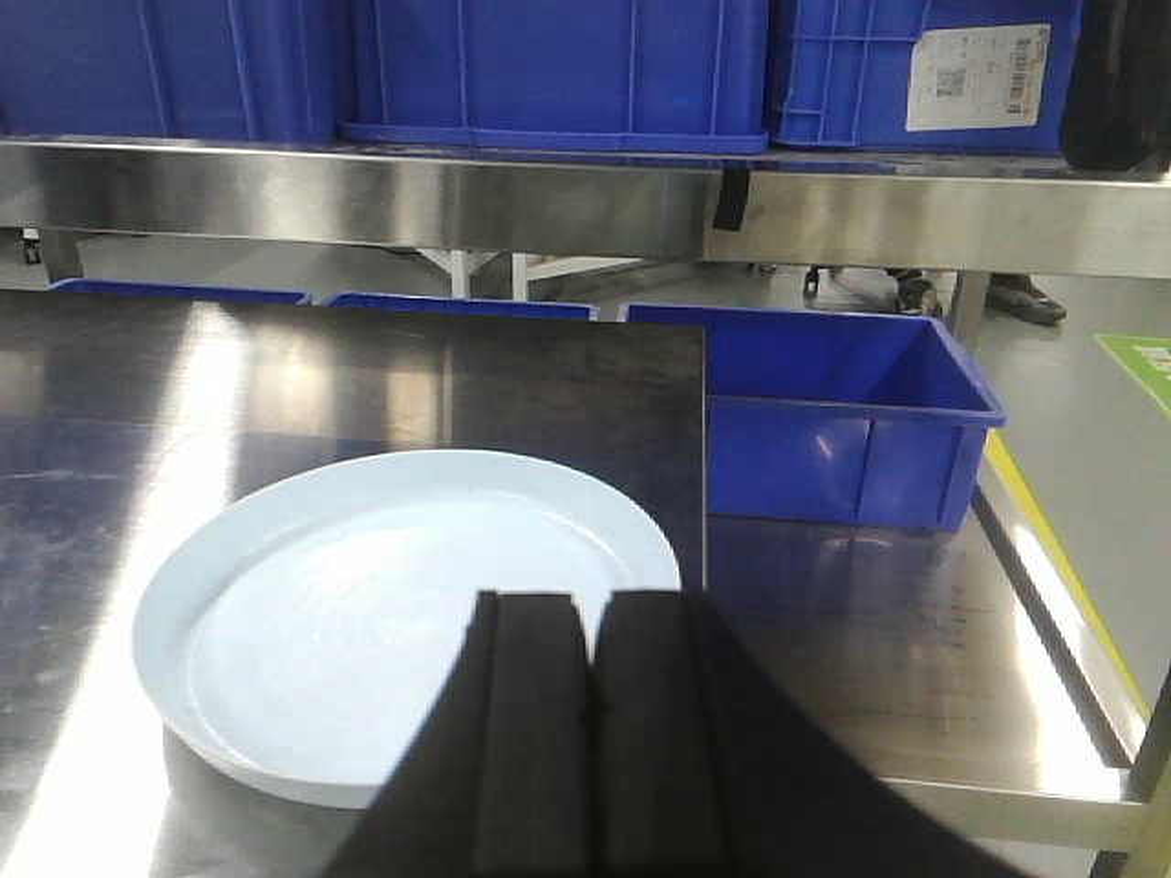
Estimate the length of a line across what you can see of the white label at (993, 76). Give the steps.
Real size ≈ 9.6 cm
Edges: (910, 80), (1045, 74)
Apparent size = √((1045 − 910)² + (80 − 74)²) = 135 px
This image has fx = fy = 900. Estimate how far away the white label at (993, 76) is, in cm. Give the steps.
Distance = focal length × real size ÷ apparent size = 900 × 9.6 ÷ 135 = 64.0 cm
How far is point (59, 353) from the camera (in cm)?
54.8
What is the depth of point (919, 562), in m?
1.01
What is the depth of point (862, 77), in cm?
69.1
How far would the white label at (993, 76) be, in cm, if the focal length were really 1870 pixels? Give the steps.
Distance = focal length × real size ÷ apparent size = 1870 × 9.6 ÷ 135 = 133.0 cm
